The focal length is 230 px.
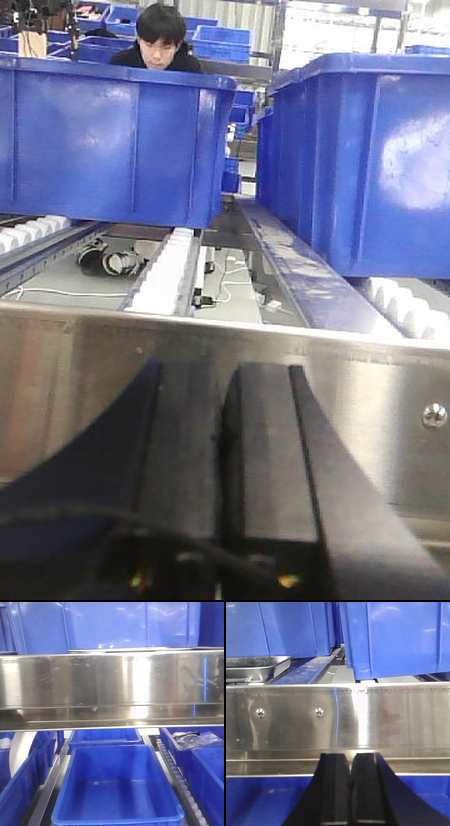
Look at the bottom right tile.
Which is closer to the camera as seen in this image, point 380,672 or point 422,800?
point 422,800

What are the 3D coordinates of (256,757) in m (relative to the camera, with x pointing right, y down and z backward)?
(-0.084, 0.044, -0.244)

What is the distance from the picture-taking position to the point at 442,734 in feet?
0.746

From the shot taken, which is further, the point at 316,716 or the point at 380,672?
the point at 380,672

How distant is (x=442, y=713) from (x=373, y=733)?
7.0 cm

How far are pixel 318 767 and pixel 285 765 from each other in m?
0.155

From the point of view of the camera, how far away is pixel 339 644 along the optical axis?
740 millimetres

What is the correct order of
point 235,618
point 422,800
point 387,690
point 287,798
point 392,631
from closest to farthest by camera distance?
point 422,800, point 387,690, point 392,631, point 235,618, point 287,798

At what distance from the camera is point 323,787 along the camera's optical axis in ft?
0.290

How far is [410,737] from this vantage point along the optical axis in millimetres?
230

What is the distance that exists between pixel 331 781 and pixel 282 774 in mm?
175

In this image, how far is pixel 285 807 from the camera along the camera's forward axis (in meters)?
0.858

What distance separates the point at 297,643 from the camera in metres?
0.489

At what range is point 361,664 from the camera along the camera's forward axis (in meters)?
0.333

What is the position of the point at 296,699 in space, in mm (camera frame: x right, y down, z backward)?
(-40, -14, -226)

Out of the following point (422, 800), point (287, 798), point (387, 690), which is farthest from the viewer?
point (287, 798)

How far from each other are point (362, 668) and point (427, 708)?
139mm

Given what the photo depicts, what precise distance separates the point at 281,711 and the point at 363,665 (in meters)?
0.156

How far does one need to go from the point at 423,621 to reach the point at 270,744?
257 mm

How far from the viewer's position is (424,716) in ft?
0.735

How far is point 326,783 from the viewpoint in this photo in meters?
0.091

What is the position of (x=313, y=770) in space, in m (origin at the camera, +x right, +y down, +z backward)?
(-0.026, 0.059, -0.246)

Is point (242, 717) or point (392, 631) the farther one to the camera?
point (392, 631)
